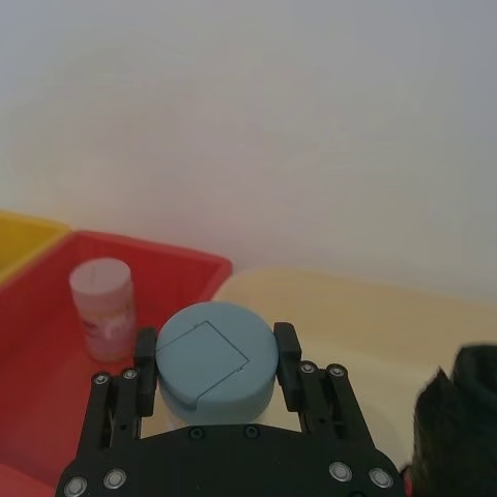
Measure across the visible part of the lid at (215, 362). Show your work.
Physical size ≈ 4.6 cm
Edge pixels: (158, 365), (278, 359)
Size in the image = sqrt((278 - 158)^2 + (365 - 359)^2) = 120 px
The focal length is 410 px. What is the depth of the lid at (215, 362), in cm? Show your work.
Depth = focal length * physical size / size in the image = 410 * 4.6 / 120 = 15.7 cm
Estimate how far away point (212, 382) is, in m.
0.151
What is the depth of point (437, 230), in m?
0.351
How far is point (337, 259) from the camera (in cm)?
40.4
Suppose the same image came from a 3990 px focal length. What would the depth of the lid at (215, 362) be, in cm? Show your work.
Depth = focal length * physical size / size in the image = 3990 * 4.6 / 120 = 152.9 cm
